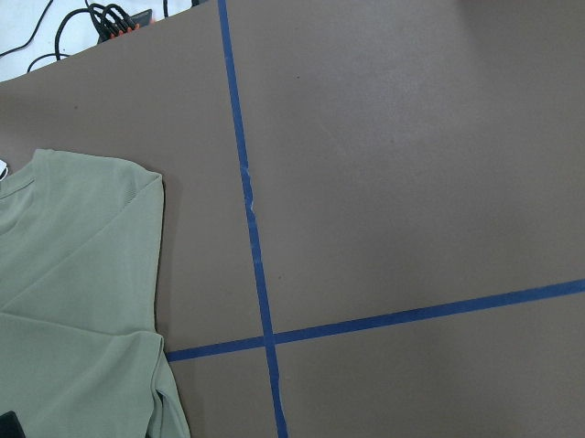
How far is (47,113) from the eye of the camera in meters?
0.554

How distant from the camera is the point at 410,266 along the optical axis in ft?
1.267

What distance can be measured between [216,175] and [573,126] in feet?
1.130

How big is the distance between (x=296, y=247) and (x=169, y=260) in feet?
0.468

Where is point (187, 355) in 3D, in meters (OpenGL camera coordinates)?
(-0.107, -0.139, -0.432)

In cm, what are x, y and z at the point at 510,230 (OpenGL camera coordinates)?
(19.0, -1.0, -36.8)

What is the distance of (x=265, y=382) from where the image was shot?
40.3cm

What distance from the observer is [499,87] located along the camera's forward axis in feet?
1.292

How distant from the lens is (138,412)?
1.406 ft

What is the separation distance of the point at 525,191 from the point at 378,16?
9.12 inches

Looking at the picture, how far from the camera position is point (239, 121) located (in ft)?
1.534

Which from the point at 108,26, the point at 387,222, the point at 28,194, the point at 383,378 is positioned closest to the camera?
the point at 383,378

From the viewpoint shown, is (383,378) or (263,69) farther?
(263,69)

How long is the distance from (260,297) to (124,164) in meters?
0.231

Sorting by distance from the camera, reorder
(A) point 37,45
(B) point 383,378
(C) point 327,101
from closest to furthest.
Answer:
(B) point 383,378, (C) point 327,101, (A) point 37,45

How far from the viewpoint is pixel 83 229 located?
19.62 inches

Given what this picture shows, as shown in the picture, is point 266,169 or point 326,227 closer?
point 326,227

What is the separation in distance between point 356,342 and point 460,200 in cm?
16.1

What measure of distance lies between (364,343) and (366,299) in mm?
39

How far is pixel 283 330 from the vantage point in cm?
40.8

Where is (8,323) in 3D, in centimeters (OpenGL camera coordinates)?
(-33.7, -12.4, -50.2)

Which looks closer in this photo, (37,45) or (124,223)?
(124,223)

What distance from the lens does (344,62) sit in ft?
1.457
